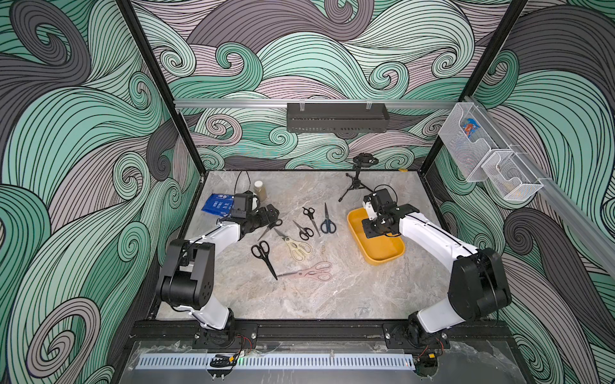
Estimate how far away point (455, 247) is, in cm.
48.8
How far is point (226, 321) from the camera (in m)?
0.644
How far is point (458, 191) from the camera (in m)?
1.014
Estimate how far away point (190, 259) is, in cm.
51.0
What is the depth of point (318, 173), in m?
1.234
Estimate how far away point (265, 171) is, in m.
1.237
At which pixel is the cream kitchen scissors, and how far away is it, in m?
(297, 249), 0.938 m
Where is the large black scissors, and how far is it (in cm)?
(261, 251), 94.0 cm
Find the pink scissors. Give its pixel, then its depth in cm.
(317, 271), 88.5 cm
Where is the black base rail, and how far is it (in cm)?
(173, 332), 76.0 cm
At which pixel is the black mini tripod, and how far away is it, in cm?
(364, 159), 88.6 cm
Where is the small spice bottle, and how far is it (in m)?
(260, 191), 1.048 m
